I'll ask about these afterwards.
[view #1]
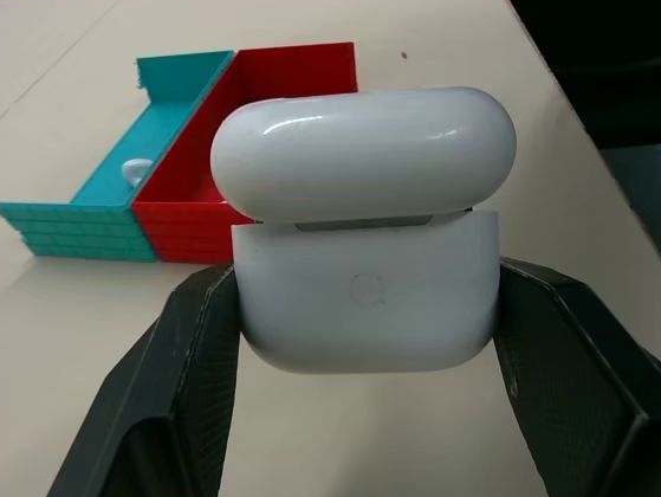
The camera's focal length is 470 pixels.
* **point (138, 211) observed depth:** 19.5 centimeters.
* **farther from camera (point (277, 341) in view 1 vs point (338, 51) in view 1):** Point (338, 51) in view 1.
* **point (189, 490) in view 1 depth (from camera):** 6.3 centimeters.
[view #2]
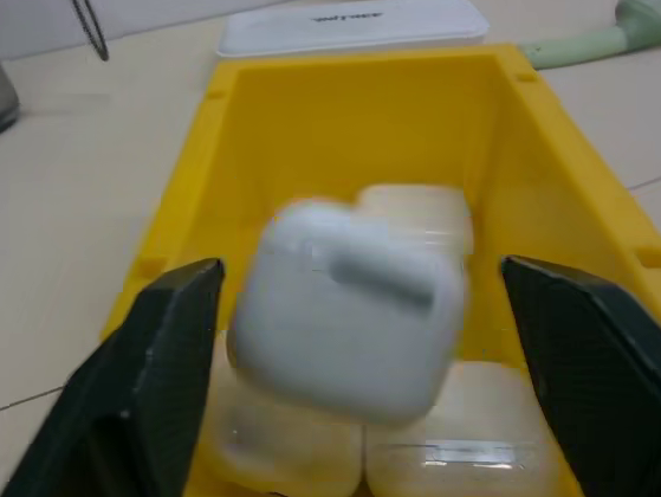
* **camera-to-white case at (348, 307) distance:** 9.1 centimeters.
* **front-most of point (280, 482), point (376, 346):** Point (376, 346).
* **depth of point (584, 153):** 13.6 centimeters.
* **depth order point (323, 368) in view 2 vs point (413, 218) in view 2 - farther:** Point (413, 218) in view 2.
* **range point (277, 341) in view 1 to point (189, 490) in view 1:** 2.9 centimeters.
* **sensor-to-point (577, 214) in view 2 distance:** 12.6 centimeters.
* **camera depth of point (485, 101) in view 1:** 7.9 centimeters.
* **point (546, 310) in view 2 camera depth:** 8.2 centimeters.
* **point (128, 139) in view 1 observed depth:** 30.8 centimeters.
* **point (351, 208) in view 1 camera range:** 7.8 centimeters.
